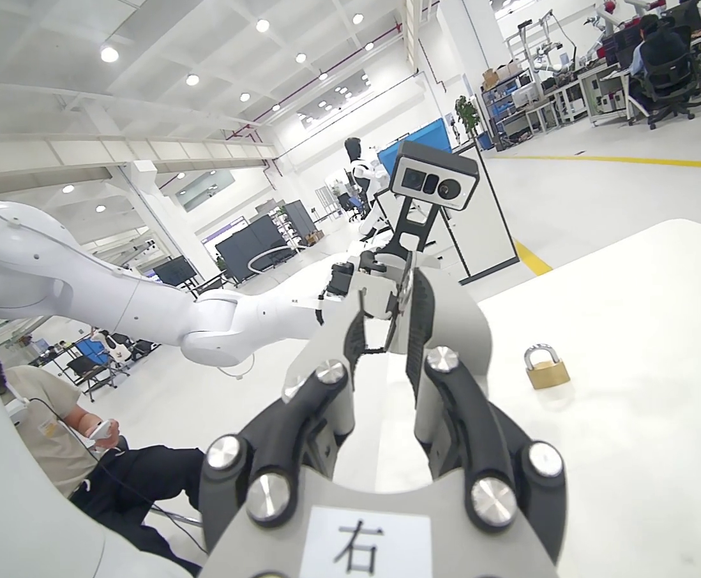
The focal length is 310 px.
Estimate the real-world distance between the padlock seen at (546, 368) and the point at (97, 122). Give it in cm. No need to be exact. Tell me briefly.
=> My estimate is 615 centimetres.
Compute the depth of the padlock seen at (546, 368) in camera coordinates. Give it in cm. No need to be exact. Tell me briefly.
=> It's 35 centimetres away.
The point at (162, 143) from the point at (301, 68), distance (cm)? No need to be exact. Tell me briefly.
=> About 295 centimetres.
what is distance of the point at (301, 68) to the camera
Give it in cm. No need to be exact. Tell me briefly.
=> The point at (301, 68) sits about 574 centimetres away.
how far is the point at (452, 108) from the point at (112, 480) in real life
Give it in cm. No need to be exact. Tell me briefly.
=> I'd say 741 centimetres.
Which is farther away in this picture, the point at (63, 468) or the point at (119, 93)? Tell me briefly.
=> the point at (119, 93)
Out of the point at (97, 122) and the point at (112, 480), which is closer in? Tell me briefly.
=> The point at (112, 480).
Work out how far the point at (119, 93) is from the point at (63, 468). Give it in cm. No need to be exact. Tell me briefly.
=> Estimated: 523 centimetres.
